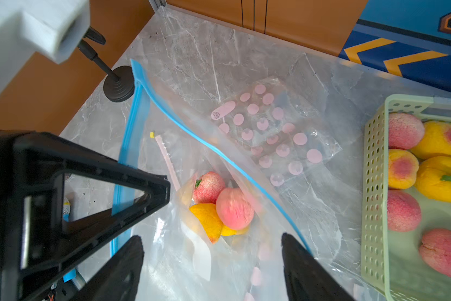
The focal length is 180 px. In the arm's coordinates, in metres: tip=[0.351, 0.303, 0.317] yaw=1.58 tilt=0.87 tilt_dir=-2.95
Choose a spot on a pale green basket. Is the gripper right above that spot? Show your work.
Pale green basket: pixel (411, 285)
Where the gripper would land: (241, 229)
Error right in the picture ≈ 0.254 m
Error up in the picture ≈ -0.076 m
Picture right, in the arm's axes = (cos(yaw), sin(yaw)) = (cos(1.58), sin(1.58)) = (-0.009, 1.000)
Picture up, in the arm's axes = (-sin(yaw), cos(yaw)) = (-1.000, -0.009)
Move = error right × picture right + error up × picture up = 0.254 × (-0.009, 1.000) + (-0.076) × (-1.000, -0.009) = (0.074, 0.255) m
Goal = tip + move = (0.351, 0.303) + (0.074, 0.255) = (0.425, 0.558) m
Length of the move = √(0.074² + 0.255²) = 0.266 m
Lined up (within 0.02 m)? 0.266 ≥ 0.02, so no
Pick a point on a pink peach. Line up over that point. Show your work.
Pink peach: pixel (404, 213)
Where the gripper would land: (241, 229)
Error right in the picture ≈ 0.237 m
Error up in the picture ≈ 0.021 m
Picture right, in the arm's axes = (cos(yaw), sin(yaw)) = (cos(1.58), sin(1.58)) = (-0.009, 1.000)
Picture up, in the arm's axes = (-sin(yaw), cos(yaw)) = (-1.000, -0.009)
Move = error right × picture right + error up × picture up = 0.237 × (-0.009, 1.000) + 0.021 × (-1.000, -0.009) = (-0.023, 0.237) m
Goal = tip + move = (0.351, 0.303) + (-0.023, 0.237) = (0.328, 0.540) m
Length of the move = √((-0.023)² + 0.237²) = 0.238 m
Lined up before the move (within 0.02 m)? 0.238 ≥ 0.02, so no
